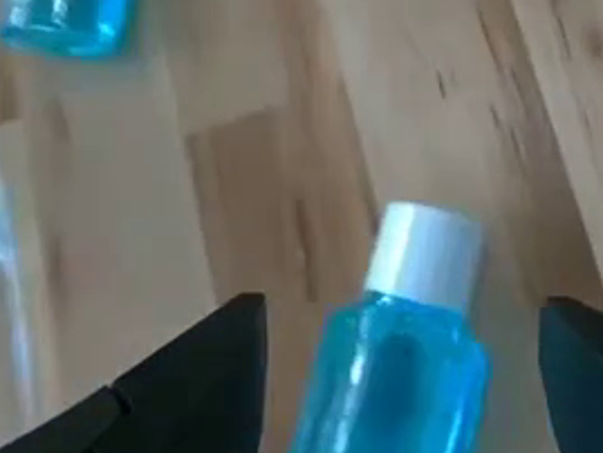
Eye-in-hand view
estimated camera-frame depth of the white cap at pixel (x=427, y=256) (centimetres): 15.1
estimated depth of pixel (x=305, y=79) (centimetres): 18.8
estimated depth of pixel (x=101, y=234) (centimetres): 19.5
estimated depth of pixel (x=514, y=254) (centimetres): 16.6
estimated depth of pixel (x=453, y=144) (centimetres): 17.5
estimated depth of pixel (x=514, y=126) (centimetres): 17.2
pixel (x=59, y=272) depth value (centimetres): 19.6
